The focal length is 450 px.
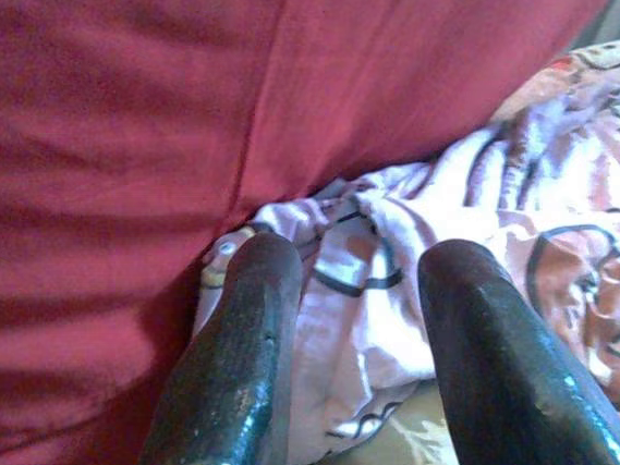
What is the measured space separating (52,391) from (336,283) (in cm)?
23.1

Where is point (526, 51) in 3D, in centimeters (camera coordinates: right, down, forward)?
(27.8, -23.3, 55.7)

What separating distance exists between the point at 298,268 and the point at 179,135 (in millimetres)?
164

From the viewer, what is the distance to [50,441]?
36.2cm

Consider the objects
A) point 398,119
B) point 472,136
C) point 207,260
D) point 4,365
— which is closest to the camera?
point 4,365

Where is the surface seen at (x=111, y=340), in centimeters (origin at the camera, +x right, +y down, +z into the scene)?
(-14.8, 8.1, 33.2)

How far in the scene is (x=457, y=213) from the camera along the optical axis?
45.4cm

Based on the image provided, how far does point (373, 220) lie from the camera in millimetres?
416

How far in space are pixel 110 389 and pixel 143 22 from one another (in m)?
0.302

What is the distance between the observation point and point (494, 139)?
70.5 cm

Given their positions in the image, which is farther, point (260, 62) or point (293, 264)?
point (260, 62)

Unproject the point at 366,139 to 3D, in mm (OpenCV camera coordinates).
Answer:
(59, -98, 467)

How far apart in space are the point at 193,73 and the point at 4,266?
0.431 feet

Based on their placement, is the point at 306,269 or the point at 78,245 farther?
the point at 306,269

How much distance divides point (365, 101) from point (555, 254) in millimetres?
243

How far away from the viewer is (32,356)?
0.279 metres

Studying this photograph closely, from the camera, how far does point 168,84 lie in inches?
8.22

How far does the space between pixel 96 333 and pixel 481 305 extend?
1.006 feet

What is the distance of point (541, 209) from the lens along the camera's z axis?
1.899ft

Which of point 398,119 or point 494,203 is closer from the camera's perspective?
point 398,119

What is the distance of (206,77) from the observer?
8.71 inches

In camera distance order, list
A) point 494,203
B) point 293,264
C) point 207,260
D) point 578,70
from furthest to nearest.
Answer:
point 578,70, point 494,203, point 207,260, point 293,264

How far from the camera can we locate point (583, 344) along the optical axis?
41.3 cm
